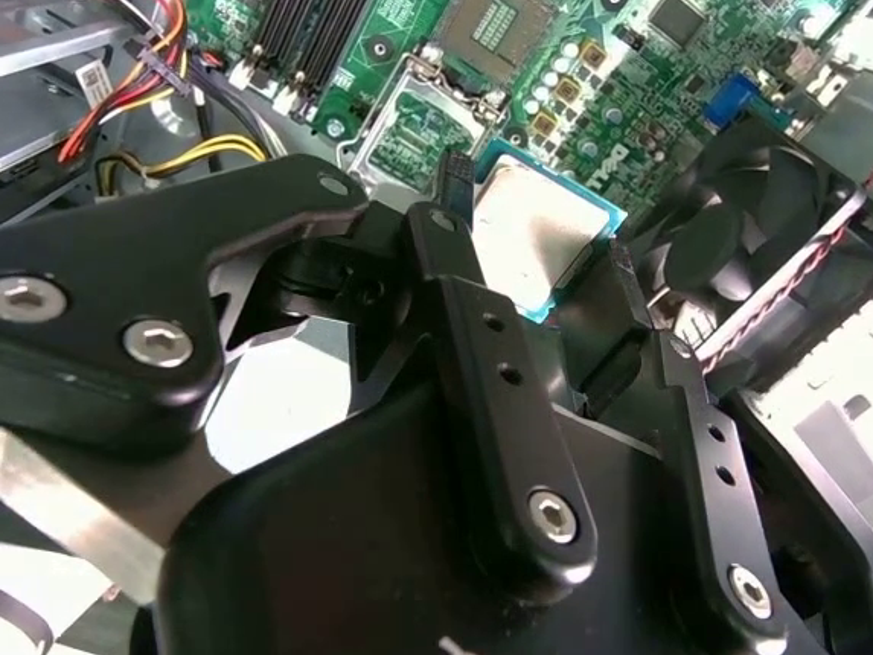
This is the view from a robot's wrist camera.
the chip @ (x=675, y=15) width, estimated: 2cm
